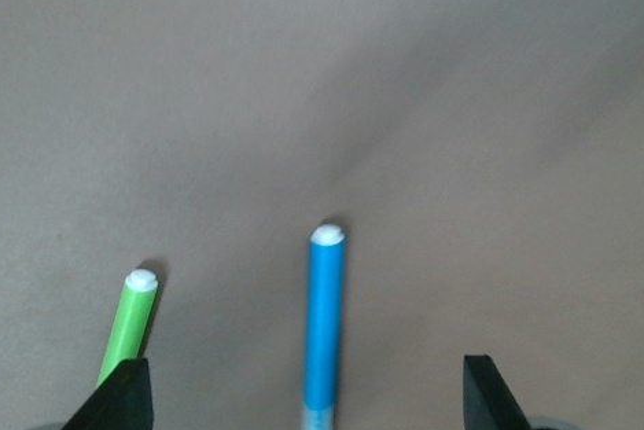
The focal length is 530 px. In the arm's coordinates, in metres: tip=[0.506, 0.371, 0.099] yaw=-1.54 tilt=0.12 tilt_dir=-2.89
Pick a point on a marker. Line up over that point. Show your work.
Marker: at (328, 239)
Going straight down, the gripper lands at: (312, 257)
Gap right in the picture ~ 0.007 m
Gap up in the picture ~ 0.008 m
Picture right, in the arm's axes = (cos(yaw), sin(yaw)) = (cos(-1.54), sin(-1.54)) = (0.031, -1.000)
Picture up, in the arm's axes = (-sin(yaw), cos(yaw)) = (1.000, 0.031)
Move = gap right * picture right + gap up * picture up = 0.007 * (0.031, -1.000) + 0.008 * (1.000, 0.031) = (0.008, -0.007) m
Goal = tip + move = (0.506, 0.371) + (0.008, -0.007) = (0.514, 0.364) m
Length of the move = sqrt(0.008**2 + (-0.007)**2) = 0.011 m
Lined up to begin with (within 0.02 m)? 0.011 < 0.02, so yes
